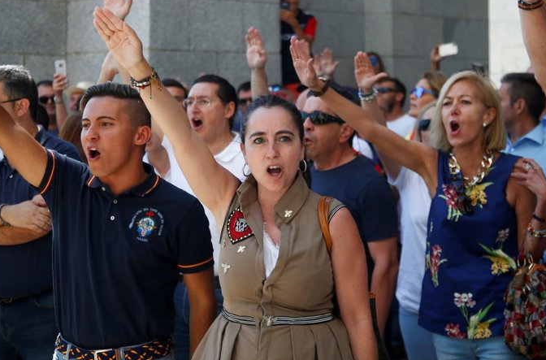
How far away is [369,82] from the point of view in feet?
19.5

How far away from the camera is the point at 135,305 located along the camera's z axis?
381 cm

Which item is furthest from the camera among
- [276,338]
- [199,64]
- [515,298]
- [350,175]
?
[199,64]

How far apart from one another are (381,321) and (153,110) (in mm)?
1962

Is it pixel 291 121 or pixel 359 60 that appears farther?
pixel 359 60

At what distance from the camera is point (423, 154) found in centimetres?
489

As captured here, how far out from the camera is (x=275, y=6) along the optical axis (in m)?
9.01

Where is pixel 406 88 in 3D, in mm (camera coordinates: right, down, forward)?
(1647, -1131, 11084)

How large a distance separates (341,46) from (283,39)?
1.40 meters

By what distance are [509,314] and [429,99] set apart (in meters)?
3.69

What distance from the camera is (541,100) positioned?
599 centimetres

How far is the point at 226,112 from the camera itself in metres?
5.79

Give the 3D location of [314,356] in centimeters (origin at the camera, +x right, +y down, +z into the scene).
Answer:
(16, 66, 344)

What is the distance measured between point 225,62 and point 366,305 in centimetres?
548

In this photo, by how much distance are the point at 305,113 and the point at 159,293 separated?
6.38ft

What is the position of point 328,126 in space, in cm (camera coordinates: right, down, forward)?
(33, -32, 540)

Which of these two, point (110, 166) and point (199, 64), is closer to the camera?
point (110, 166)

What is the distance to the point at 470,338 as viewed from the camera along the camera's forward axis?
4465mm

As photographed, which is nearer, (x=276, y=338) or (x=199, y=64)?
(x=276, y=338)

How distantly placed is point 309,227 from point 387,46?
7699 mm

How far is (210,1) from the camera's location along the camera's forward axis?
8.54 metres

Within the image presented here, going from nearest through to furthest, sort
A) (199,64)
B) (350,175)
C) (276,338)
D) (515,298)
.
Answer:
(276,338), (515,298), (350,175), (199,64)

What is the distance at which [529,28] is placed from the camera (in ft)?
12.6
